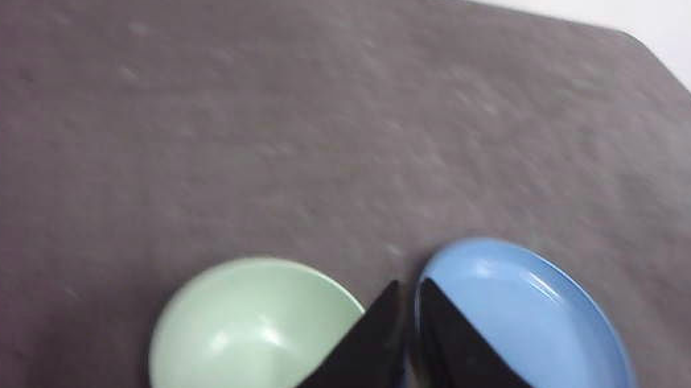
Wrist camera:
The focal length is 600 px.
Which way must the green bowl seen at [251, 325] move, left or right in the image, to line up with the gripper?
right
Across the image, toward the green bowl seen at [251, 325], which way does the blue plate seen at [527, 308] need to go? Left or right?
left
